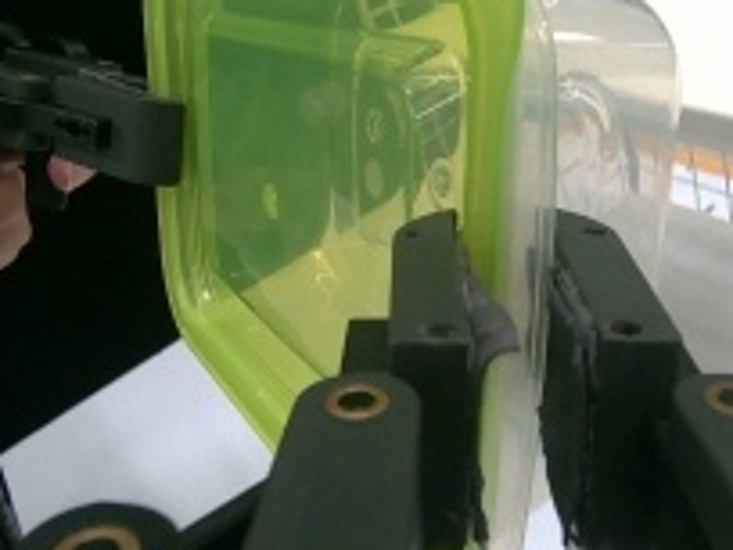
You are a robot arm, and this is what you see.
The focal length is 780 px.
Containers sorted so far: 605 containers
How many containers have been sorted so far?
605 containers
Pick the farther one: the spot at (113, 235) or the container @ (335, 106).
spot at (113, 235)
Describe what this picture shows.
A close-up from a gripper camera shows black jaws at the edge of see-through plastic containers, one of them with green, while another black gripper and part of a hand appear at the left.
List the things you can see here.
Green and clear plastic containers, black gripper parts, part of a hand and a white surface.
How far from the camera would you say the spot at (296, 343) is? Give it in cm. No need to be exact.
20
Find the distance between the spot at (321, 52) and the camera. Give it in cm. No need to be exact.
16
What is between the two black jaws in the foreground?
The edge of a clear plastic container is between the jaws.
